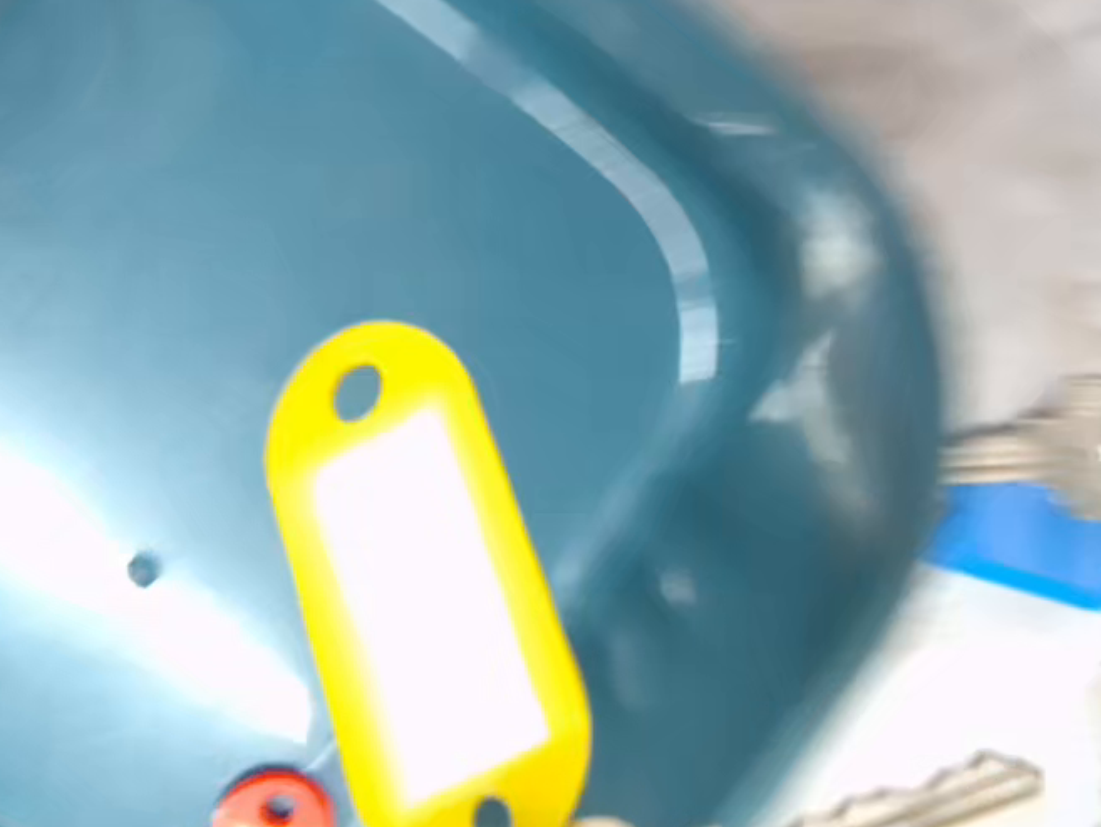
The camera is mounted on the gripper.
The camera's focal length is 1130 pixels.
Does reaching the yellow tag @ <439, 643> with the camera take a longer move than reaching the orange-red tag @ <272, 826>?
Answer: No.
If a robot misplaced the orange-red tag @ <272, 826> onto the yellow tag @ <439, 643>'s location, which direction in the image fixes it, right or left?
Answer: Left.
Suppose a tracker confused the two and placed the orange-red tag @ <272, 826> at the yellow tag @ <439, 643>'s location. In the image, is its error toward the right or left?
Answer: Right.
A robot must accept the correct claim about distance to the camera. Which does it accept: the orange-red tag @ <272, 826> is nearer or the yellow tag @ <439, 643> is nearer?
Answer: The yellow tag is nearer.
